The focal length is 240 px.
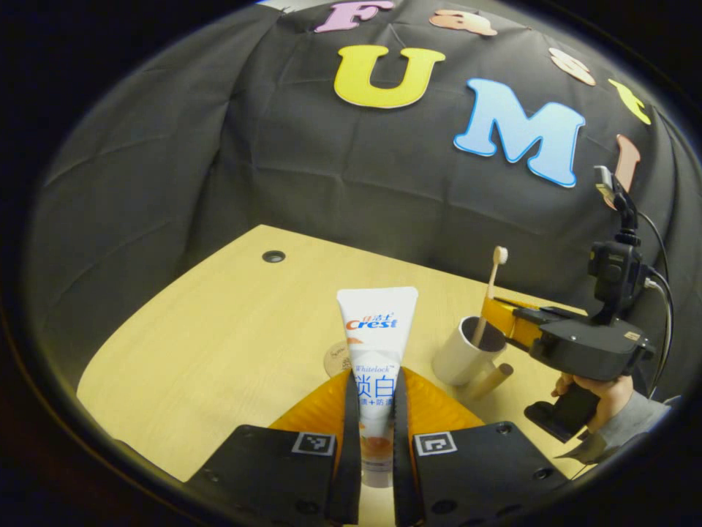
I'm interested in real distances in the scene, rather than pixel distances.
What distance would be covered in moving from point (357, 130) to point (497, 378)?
2.588 ft

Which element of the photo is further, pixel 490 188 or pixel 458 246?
pixel 458 246

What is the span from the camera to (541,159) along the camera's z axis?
1.548ft

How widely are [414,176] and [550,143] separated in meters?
0.488

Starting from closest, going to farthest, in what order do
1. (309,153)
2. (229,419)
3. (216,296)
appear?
(229,419), (216,296), (309,153)

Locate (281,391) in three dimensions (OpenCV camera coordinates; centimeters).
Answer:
(-9.9, 19.4, 26.6)

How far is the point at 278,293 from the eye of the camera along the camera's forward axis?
45.4 cm

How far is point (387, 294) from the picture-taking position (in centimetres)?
11.6

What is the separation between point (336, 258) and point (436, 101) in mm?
636

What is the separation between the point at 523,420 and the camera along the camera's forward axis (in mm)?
211

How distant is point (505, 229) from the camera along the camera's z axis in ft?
2.031

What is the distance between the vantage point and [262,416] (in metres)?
0.224

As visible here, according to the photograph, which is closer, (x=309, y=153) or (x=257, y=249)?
(x=257, y=249)

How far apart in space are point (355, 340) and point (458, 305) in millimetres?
465

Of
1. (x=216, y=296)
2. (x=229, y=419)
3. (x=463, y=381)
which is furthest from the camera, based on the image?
(x=216, y=296)

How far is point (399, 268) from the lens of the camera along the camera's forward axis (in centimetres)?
62.3

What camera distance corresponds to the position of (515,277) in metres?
0.662

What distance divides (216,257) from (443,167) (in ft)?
2.278

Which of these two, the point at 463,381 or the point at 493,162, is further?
the point at 493,162

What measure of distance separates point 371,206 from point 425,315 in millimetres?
435

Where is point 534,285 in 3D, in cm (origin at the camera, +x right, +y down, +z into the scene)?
(65.0, 8.4, 64.5)

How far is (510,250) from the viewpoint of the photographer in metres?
0.637

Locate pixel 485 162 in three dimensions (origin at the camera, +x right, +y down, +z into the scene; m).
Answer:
(0.395, -0.351, 0.561)
